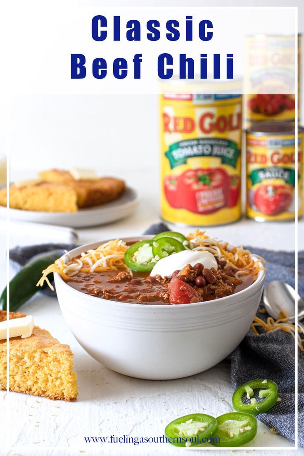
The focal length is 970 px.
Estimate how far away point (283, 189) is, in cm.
117.4
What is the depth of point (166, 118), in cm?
115.2
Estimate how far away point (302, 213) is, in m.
1.25
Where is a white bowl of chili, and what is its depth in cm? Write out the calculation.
Position in the image: (157, 329)
Endpoints: (68, 325), (247, 331)
Size in the image = √((247 - 68)² + (331 - 325)²) = 179 px
Actual size ≈ 13.5 cm
Depth = focal length · actual size / size in the image = 970 · 13.5 / 179 = 73.2 cm
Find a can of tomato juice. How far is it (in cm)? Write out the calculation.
Position in the image: (200, 154)
Endpoints: (199, 226), (200, 83)
Size in the image = √((200 - 199)² + (226 - 83)²) = 143 px
Actual size ≈ 17.1 cm
Depth = focal length · actual size / size in the image = 970 · 17.1 / 143 = 116.0 cm
